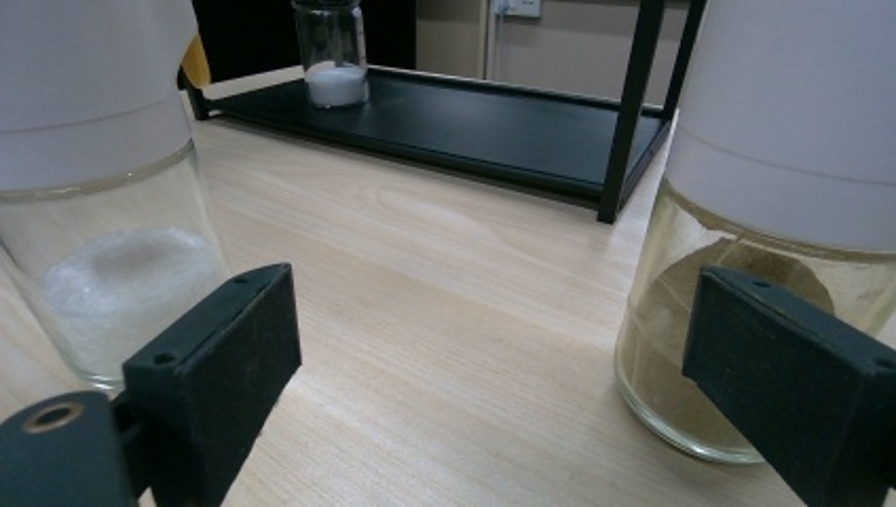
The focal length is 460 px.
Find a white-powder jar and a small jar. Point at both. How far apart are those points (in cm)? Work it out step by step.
White-powder jar: at (94, 212), depth: about 12.2 cm
Small jar: at (330, 51), depth: about 40.4 cm
Difference in the image plane: about 16.7 cm
Depth difference = 40.4 - 12.2 = 28.2 cm
Total distance = sqrt(difference in the image plane^2 + depth difference^2) = sqrt(16.7^2 + 28.2^2) = 32.8 cm
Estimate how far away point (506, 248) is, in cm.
24.7
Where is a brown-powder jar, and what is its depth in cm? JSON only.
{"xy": [785, 212], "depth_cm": 9.8}
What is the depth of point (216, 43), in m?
1.017
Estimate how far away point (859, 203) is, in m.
0.091
